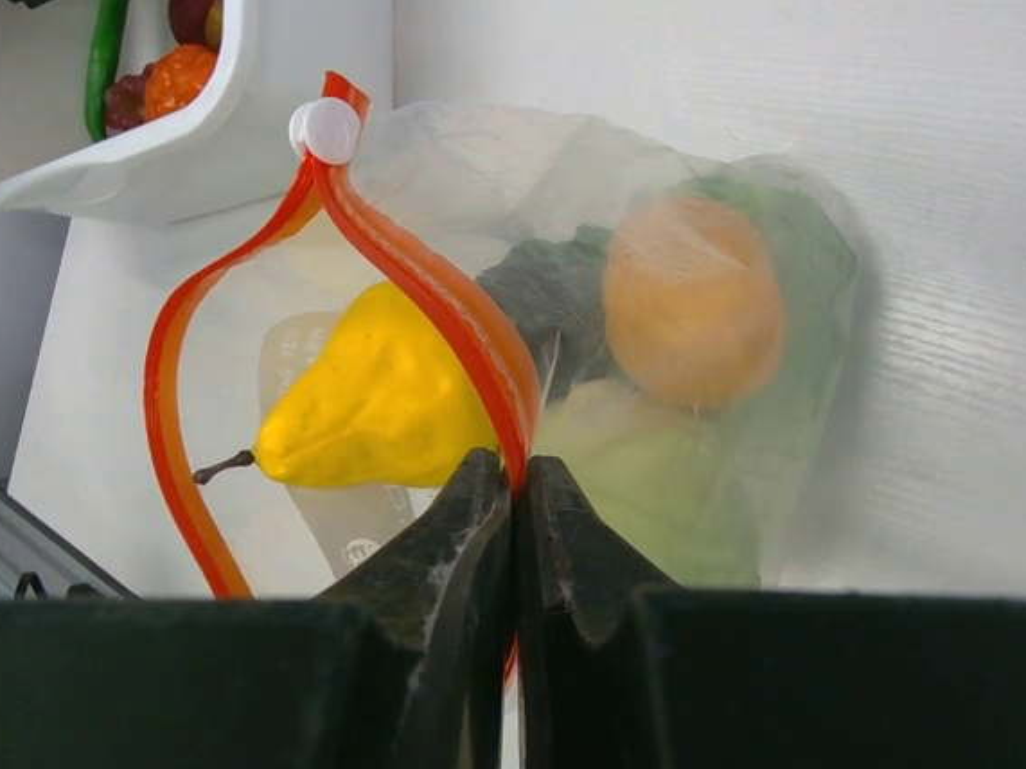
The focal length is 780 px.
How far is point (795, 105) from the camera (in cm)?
36.2
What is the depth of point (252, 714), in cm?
3.2
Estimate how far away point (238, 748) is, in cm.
3.1
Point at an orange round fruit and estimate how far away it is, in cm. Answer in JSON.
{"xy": [182, 72], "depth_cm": 49.8}
